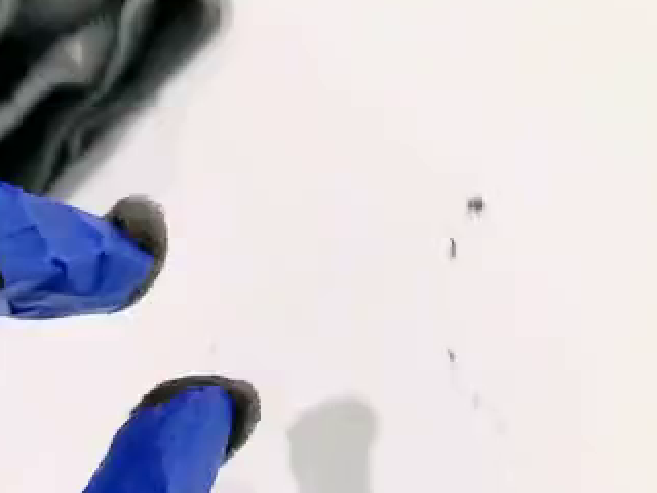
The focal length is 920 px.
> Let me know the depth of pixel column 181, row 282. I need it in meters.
0.217 m.
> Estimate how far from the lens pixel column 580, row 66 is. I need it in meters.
0.164 m.
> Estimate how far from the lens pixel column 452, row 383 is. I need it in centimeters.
15.5 cm.
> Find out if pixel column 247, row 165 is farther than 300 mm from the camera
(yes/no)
No.
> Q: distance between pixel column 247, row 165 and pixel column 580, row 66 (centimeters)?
8.4 cm.
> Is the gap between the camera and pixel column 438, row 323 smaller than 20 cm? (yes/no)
Yes.
